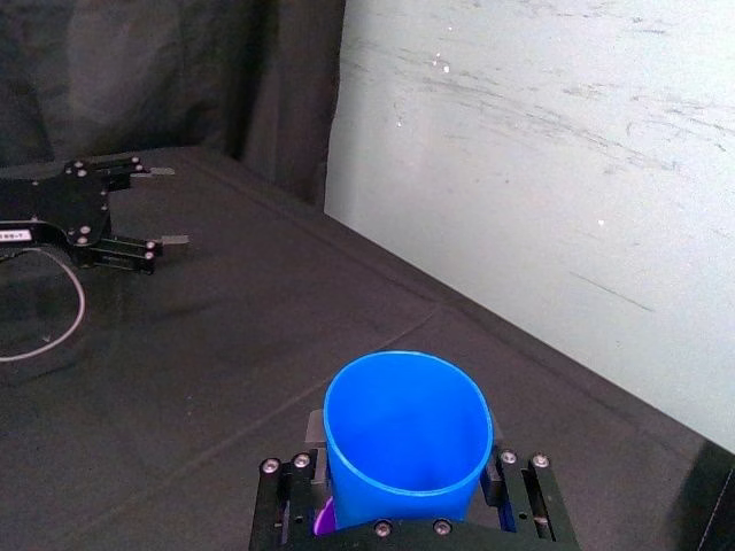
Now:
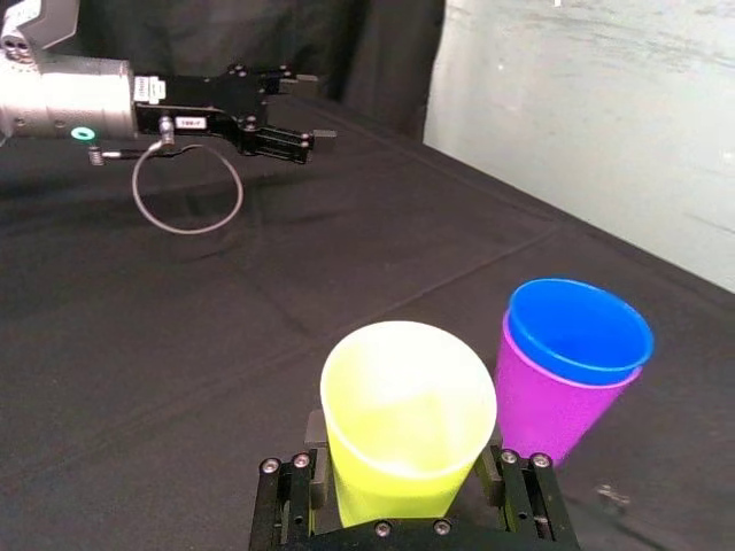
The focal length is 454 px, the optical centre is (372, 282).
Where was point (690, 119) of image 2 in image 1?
[568, 187]
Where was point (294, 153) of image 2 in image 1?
[139, 263]
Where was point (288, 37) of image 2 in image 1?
[177, 94]
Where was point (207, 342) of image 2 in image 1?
[21, 500]
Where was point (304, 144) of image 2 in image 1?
[149, 254]
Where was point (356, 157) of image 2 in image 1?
[243, 230]
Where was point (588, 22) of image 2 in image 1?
[474, 90]
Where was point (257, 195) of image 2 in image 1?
[120, 285]
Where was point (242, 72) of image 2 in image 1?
[82, 171]
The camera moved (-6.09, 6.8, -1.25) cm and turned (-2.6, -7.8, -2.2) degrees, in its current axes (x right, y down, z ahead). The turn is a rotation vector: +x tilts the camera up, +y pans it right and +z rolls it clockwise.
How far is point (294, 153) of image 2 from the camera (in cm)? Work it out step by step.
Match in image 1: (139, 263)
Lens distortion: small
With the camera's turn undone = (139, 263) rotated by (2.6, 7.8, 2.2) degrees = (213, 237)
Parallax in y = 237 - 153 = 84 px
Pixels from centre = 237 - 282 = -45 px
Depth = (focal length · move down - pixels from centre · move ahead) / parallax = (454 · 6.8 - (-45) · (-1.25)) / 84 = (3087.2 - 56.25) / 84 = 3030.95 / 84 = 36.1 cm
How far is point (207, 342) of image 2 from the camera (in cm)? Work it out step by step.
Match in image 1: (21, 500)
Lens distortion: small
With the camera's turn undone = (21, 500) rotated by (2.6, 7.8, 2.2) degrees = (109, 447)
Parallax in y = 447 - 342 = 105 px
Pixels from centre = 447 - 282 = 165 px
Depth = (focal length · move down - pixels from centre · move ahead) / parallax = (454 · 6.8 - 165 · (-1.25)) / 105 = (3087.2 - (-206.25)) / 105 = 3293.45 / 105 = 31.4 cm
